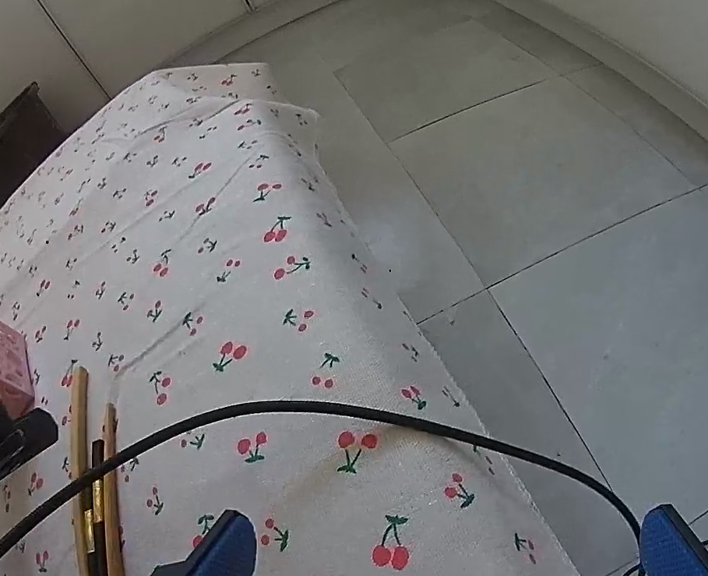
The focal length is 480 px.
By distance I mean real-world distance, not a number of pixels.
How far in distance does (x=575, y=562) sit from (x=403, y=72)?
756 mm

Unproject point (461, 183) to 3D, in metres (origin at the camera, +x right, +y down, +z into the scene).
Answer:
(0.126, -0.130, 0.570)

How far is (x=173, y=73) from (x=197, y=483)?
0.435m

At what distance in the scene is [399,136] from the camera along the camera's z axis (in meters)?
0.663

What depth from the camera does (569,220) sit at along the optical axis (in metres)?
0.486

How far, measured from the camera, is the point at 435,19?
0.868 m

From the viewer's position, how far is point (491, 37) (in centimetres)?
76.4

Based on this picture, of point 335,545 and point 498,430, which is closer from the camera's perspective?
point 335,545

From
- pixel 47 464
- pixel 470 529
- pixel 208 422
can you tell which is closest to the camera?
pixel 470 529

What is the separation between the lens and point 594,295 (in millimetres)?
428

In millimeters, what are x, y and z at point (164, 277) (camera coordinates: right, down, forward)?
(-103, -9, 248)

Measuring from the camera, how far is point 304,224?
23.1 cm

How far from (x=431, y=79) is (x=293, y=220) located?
0.600 meters

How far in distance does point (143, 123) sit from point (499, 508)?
399mm

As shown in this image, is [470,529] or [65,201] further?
[65,201]

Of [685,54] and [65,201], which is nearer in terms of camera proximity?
[65,201]

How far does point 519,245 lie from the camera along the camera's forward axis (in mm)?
490

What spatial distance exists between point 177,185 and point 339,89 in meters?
0.582

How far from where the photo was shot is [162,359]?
216 mm

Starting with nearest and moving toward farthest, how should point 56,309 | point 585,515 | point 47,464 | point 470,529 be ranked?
point 470,529
point 47,464
point 56,309
point 585,515

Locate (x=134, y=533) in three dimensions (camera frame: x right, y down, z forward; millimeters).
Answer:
(-100, 97, 172)

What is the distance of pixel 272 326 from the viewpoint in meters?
0.198

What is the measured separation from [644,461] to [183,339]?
1.181 feet
